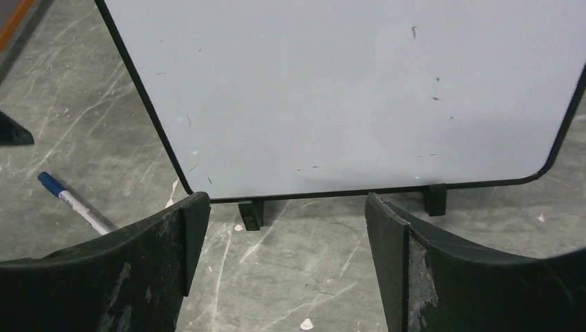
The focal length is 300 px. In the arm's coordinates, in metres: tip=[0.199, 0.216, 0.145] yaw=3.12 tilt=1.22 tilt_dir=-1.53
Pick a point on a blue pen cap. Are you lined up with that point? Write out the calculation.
Blue pen cap: pixel (50, 182)
Going straight down, the gripper lands at: (319, 234)
Gap right in the image ≈ -0.306 m
Gap up in the image ≈ 0.061 m
Image right, in the arm's axes = (cos(yaw), sin(yaw)) = (cos(3.12), sin(3.12)) = (-1.000, 0.022)
Image up, in the arm's axes = (-sin(yaw), cos(yaw)) = (-0.022, -1.000)
Move = gap right × image right + gap up × image up = -0.306 × (-1.000, 0.022) + 0.061 × (-0.022, -1.000) = (0.305, -0.068) m
New position = tip + move = (0.199, 0.216) + (0.305, -0.068) = (0.504, 0.148) m
Length of the move = √(0.305² + (-0.068)²) = 0.312 m
Lined up (within 0.02 m)? 0.312 ≥ 0.02, so no
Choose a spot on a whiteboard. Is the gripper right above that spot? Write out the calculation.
Whiteboard: pixel (316, 96)
Going straight down, the gripper lands at: (319, 234)
Gap right in the image ≈ 0.012 m
Gap up in the image ≈ 0.082 m
Image right, in the arm's axes = (cos(yaw), sin(yaw)) = (cos(3.12), sin(3.12)) = (-1.000, 0.022)
Image up, in the arm's axes = (-sin(yaw), cos(yaw)) = (-0.022, -1.000)
Move = gap right × image right + gap up × image up = 0.012 × (-1.000, 0.022) + 0.082 × (-0.022, -1.000) = (-0.014, -0.082) m
New position = tip + move = (0.199, 0.216) + (-0.014, -0.082) = (0.185, 0.134) m
Length of the move = √((-0.014)² + (-0.082)²) = 0.083 m
Lined up (within 0.02 m)? 0.083 ≥ 0.02, so no
